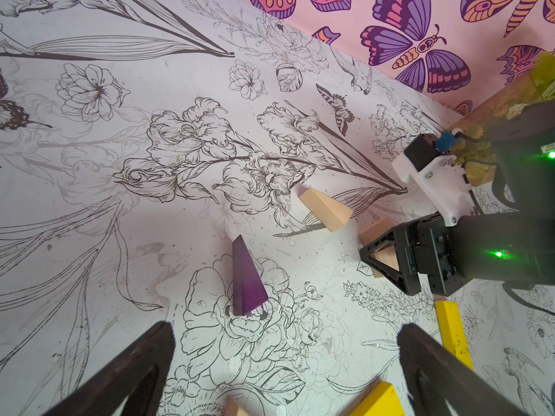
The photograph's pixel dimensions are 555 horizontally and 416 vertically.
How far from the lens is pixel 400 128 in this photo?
1.510 ft

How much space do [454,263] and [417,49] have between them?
49.4cm

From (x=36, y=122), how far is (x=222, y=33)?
0.811 feet

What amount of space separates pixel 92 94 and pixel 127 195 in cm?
10.4

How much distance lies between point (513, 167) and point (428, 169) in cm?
8.8

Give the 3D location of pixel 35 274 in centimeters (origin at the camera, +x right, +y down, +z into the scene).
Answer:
(-17.0, 4.4, 17.3)

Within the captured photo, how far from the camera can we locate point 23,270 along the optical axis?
0.561 ft

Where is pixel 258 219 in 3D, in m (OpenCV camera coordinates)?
(-0.021, 0.012, 0.259)

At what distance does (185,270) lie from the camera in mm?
212

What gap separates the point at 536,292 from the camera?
46.7 centimetres

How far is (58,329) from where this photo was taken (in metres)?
0.168

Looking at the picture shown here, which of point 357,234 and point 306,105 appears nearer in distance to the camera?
point 357,234

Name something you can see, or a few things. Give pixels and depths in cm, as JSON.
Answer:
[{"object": "purple wedge", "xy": [249, 284], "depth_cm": 20.1}]

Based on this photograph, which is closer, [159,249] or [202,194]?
[159,249]

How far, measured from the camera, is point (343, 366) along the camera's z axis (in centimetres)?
24.1

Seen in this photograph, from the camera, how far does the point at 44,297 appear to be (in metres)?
0.171

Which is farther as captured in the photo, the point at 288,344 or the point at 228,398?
the point at 288,344

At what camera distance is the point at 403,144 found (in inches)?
17.48
